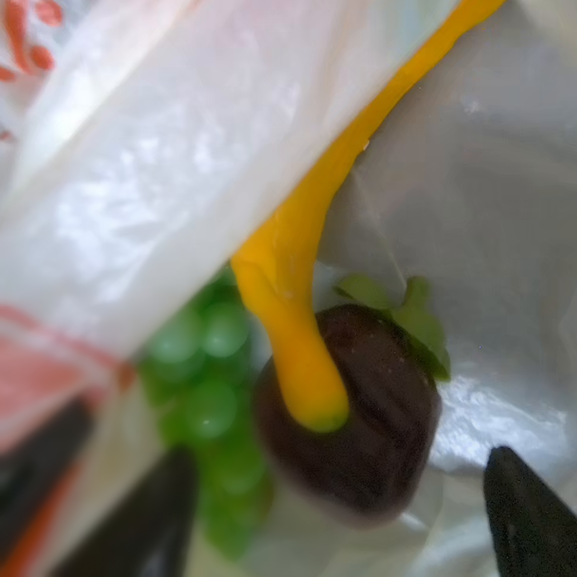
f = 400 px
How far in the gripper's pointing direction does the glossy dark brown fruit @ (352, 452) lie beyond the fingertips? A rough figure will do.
1 cm
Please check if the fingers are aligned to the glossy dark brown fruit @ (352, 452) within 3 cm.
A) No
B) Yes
B
